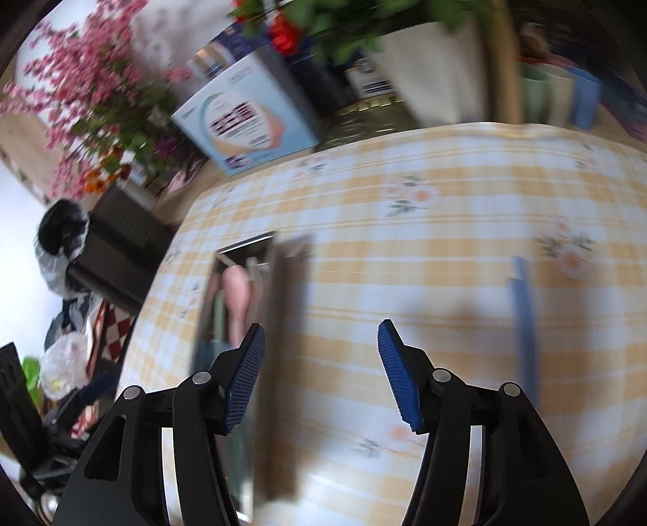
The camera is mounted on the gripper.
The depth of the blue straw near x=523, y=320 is 5.6 inches.
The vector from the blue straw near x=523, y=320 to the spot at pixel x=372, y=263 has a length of 5.9 inches.
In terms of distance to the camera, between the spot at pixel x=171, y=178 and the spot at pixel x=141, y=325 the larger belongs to the spot at pixel x=171, y=178.
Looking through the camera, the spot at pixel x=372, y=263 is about 9.4 inches away.
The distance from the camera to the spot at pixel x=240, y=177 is 22.7 inches.
